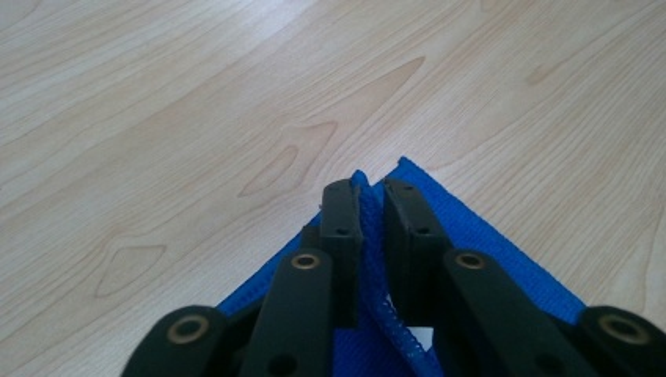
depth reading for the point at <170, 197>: 0.15 m
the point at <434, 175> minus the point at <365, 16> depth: -0.04 m
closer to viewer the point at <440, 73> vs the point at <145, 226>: the point at <145, 226>
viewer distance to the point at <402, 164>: 0.17 m
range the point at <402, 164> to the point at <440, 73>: 0.07 m
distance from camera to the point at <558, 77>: 0.20 m
